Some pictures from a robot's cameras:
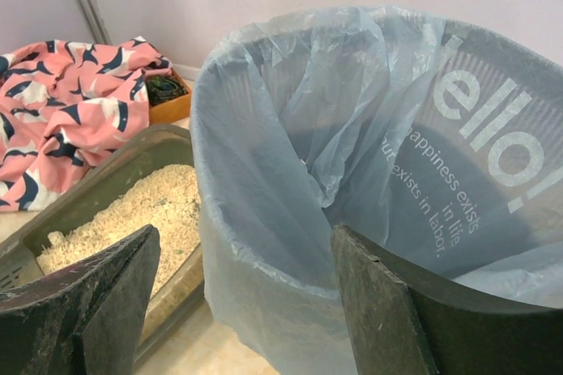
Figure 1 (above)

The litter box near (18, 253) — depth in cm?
Approximately 44.4 centimetres.
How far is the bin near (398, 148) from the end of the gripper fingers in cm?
It measures 23.3 centimetres.
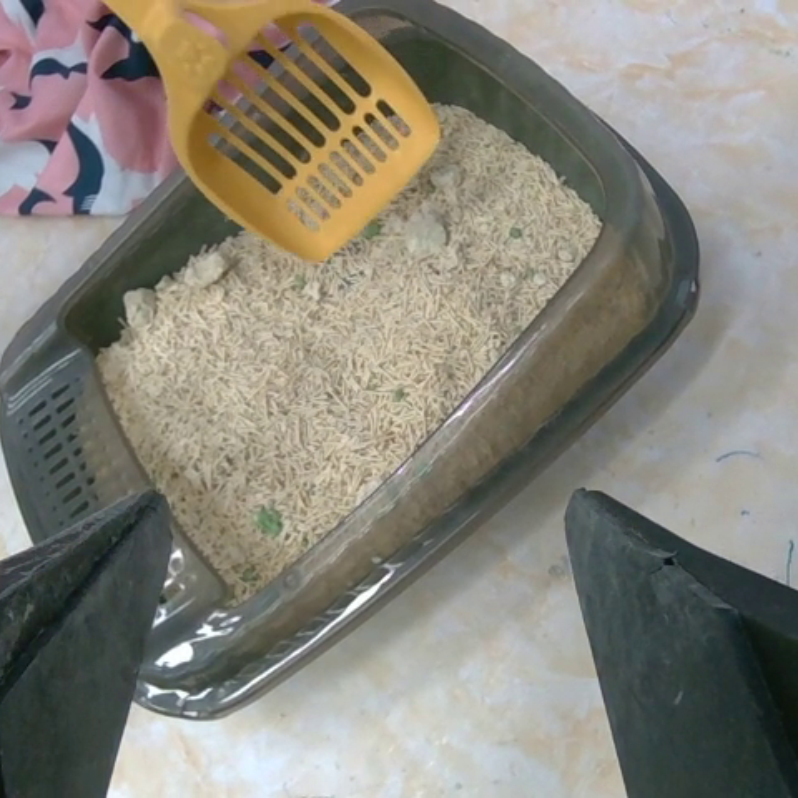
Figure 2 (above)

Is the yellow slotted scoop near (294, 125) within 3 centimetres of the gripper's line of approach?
No.
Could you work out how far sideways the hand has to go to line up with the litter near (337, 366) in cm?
About 2.7 centimetres to the left, I think.
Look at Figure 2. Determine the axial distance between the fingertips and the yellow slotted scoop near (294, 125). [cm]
24.4 centimetres or so.
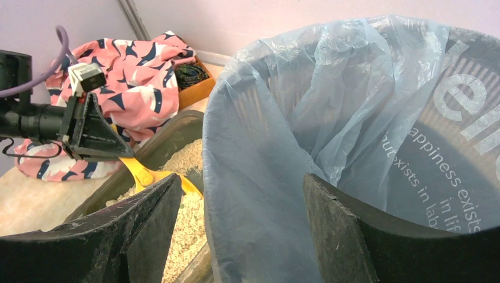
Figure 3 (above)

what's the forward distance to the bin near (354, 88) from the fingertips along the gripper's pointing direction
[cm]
10.5 centimetres or so.
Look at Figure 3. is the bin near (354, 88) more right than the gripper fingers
Yes.
